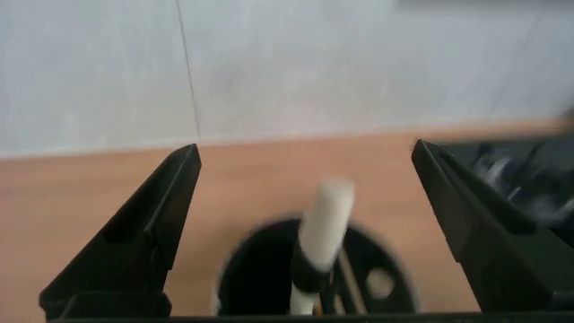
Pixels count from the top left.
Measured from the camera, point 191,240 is 453 millimetres away.
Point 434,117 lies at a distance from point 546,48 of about 320 millimetres.
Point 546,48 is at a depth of 753 millimetres.
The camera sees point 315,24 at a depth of 593 millimetres.
